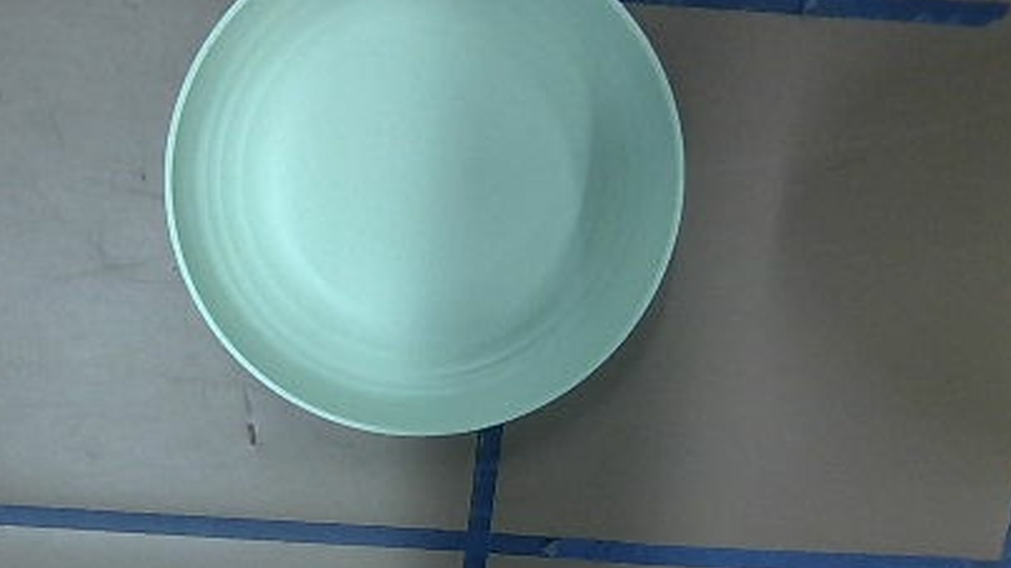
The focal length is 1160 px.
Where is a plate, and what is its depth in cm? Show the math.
Pixel: (421, 173)
Opposite edges: (163, 177), (684, 177)
Apparent size = 684 - 163 = 521 px
Actual size ≈ 19.9 cm
Depth = focal length * actual size / apparent size = 1160 * 19.9 / 521 = 44.3 cm
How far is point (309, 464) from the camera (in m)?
0.505
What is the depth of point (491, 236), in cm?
47.4
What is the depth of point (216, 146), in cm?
45.6
